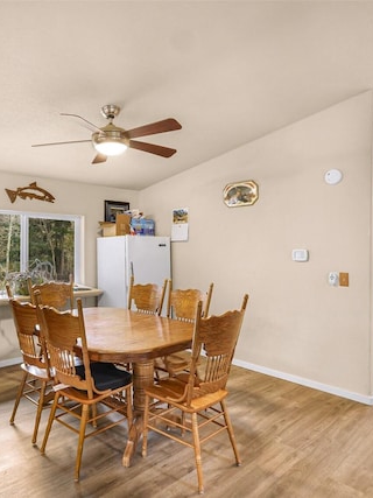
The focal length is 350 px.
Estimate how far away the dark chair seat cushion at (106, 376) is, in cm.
236.3
